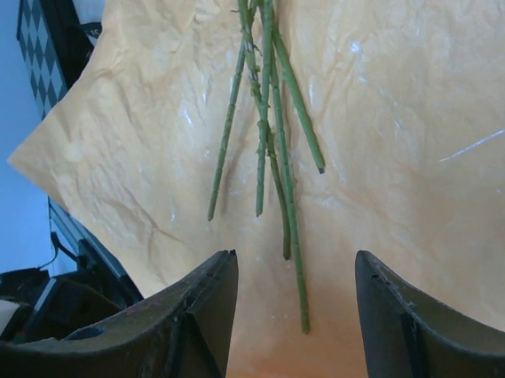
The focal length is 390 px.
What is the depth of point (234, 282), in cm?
14.3
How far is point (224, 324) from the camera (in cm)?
12.3
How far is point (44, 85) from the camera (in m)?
0.53
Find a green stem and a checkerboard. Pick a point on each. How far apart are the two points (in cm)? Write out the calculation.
Green stem: at (288, 77), depth ≈ 24.1 cm
Checkerboard: at (35, 42), depth ≈ 52.9 cm
Offset across the image ≈ 39.3 cm
Depth offset = 52.9 - 24.1 = 28.8 cm
Distance = √(offset across the image² + depth offset²) = √(39.3² + 28.8²) = 48.7 cm
